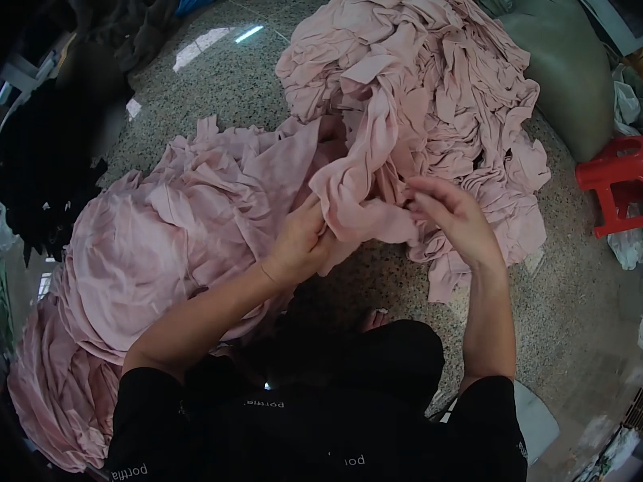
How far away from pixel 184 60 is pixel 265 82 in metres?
0.393

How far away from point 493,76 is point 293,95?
0.594 meters

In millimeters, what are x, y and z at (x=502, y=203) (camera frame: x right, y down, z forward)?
(452, -94, 493)

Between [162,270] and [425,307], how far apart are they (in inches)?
25.24

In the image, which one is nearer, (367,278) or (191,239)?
(191,239)

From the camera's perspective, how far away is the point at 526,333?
0.642m

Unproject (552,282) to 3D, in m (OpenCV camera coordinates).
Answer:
(0.903, 0.172, 0.645)

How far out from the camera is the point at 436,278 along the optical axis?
0.629m

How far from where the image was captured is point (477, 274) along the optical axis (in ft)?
0.815

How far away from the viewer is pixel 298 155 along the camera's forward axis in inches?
18.22

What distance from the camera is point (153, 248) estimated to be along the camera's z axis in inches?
13.92

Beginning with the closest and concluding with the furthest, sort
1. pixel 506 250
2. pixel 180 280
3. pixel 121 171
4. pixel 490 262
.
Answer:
pixel 490 262 → pixel 180 280 → pixel 506 250 → pixel 121 171

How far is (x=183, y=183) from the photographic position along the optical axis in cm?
39.5

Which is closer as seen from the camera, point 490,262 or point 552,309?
point 490,262

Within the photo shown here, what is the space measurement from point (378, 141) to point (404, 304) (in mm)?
467

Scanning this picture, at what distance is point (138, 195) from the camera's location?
1.280ft

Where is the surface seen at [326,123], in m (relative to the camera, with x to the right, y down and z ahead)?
(0.010, -0.283, 0.547)

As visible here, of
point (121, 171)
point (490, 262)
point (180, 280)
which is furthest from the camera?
point (121, 171)

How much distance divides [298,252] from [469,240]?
0.183m

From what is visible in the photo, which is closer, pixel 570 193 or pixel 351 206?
pixel 351 206

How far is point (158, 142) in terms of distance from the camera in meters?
0.629

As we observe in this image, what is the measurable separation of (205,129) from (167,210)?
40.6 cm

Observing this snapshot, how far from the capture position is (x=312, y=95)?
470 millimetres
